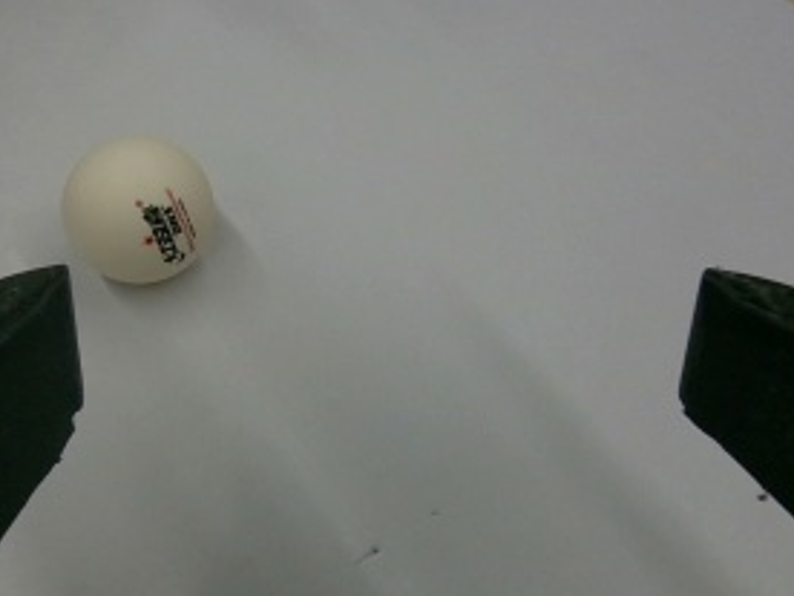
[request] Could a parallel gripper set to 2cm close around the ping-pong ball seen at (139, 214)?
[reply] No
